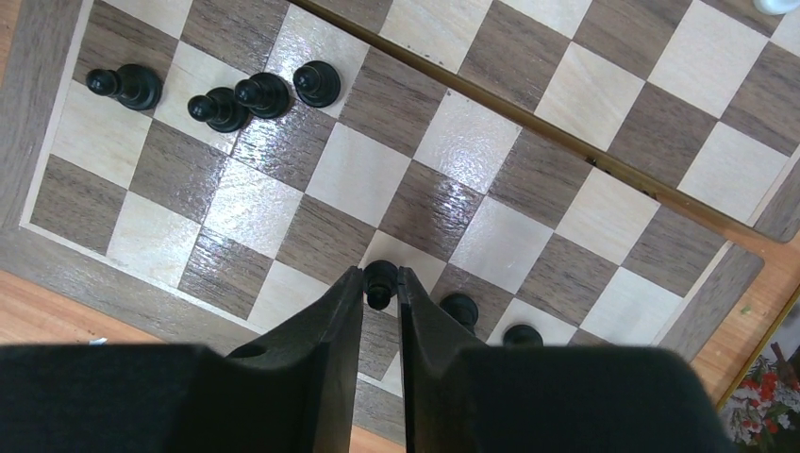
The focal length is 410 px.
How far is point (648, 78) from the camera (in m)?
0.142
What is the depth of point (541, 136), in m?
0.149
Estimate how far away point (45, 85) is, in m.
0.145
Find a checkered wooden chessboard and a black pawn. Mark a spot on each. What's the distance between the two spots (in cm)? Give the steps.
Checkered wooden chessboard: at (398, 176), depth ≈ 15.1 cm
Black pawn: at (128, 84), depth ≈ 13.4 cm
Gap in the image plane ≈ 9.5 cm
Depth gap = 15.1 - 13.4 = 1.7 cm
Total distance = √(gap in the image plane² + depth gap²) = √(9.5² + 1.7²) = 9.7 cm
